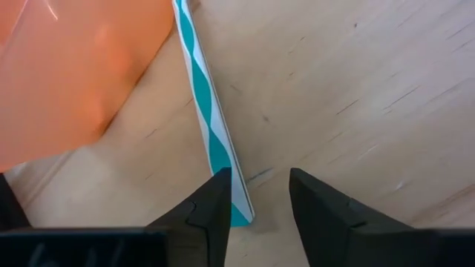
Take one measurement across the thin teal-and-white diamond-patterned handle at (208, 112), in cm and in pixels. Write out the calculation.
Actual span ~ 1.1 cm
Edge pixels: (198, 116), (221, 109)
Span in the image = sqrt((221 - 198)**2 + (116 - 109)**2) = 24 px
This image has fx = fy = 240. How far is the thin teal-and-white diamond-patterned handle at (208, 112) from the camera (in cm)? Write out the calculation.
Depth = focal length * actual span / span in the image = 240 * 1.1 / 24 = 11.0 cm
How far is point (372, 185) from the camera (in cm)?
10.3
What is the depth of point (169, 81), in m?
0.132
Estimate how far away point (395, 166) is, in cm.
10.0
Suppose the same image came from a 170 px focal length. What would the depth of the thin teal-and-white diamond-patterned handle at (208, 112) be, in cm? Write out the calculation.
Depth = focal length * actual span / span in the image = 170 * 1.1 / 24 = 7.8 cm
